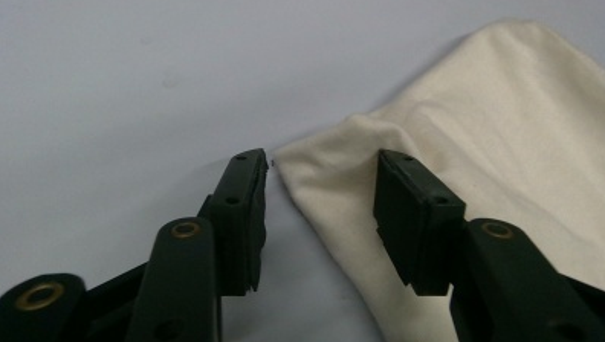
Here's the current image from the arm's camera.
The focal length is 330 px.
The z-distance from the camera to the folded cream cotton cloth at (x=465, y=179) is 10.2 centimetres.
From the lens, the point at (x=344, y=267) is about 9.6 centimetres away.
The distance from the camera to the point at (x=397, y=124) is 10.8 centimetres.
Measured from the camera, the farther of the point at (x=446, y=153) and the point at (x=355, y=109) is the point at (x=355, y=109).
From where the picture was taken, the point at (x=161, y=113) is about 11.4 centimetres away.
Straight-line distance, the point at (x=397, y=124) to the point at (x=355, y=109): 2.3 centimetres.
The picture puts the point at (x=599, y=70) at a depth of 12.4 centimetres.
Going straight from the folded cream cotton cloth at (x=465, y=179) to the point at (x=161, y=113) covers 10.2 centimetres.
